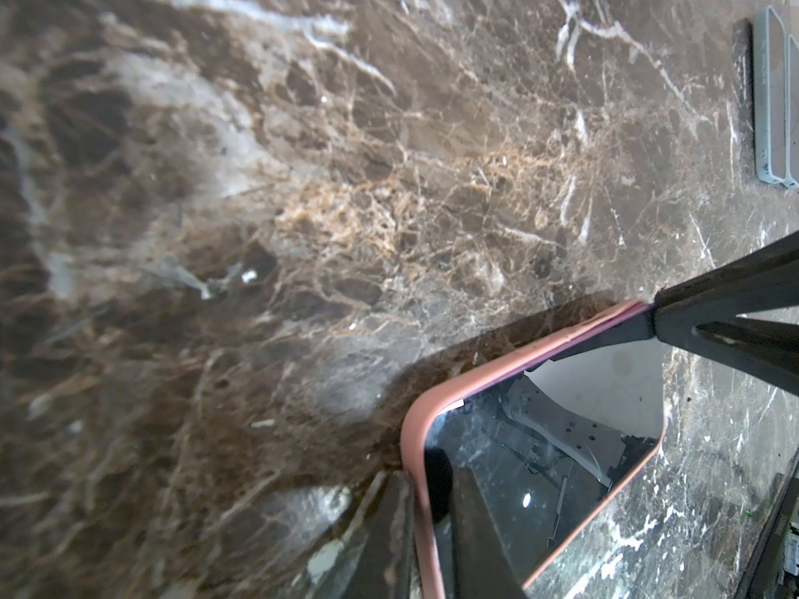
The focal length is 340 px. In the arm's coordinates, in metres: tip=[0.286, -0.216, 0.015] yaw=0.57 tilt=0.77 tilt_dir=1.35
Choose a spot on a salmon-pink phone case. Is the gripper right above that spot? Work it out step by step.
Salmon-pink phone case: pixel (540, 350)
Where the gripper would land: (427, 493)
Gap right in the image ~ 0.050 m
Gap up in the image ~ 0.035 m
Image right, in the arm's axes = (cos(yaw), sin(yaw)) = (cos(0.57), sin(0.57)) = (0.842, 0.540)
Image up, in the arm's axes = (-sin(yaw), cos(yaw)) = (-0.540, 0.842)
Move = gap right * image right + gap up * image up = 0.050 * (0.842, 0.540) + 0.035 * (-0.540, 0.842) = (0.023, 0.056) m
New position = tip + move = (0.286, -0.216) + (0.023, 0.056) = (0.309, -0.160) m
Distance to move = sqrt(0.023**2 + 0.056**2) = 0.061 m
Lined up (within 0.02 m)? 0.061 >= 0.02, so no
